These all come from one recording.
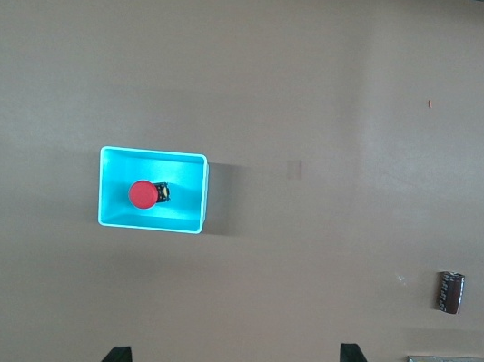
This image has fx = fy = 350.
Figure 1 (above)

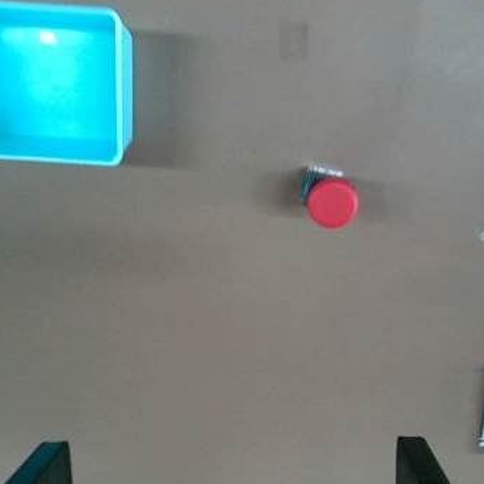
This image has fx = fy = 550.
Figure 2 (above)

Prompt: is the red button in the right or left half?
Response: right

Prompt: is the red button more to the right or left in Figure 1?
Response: left

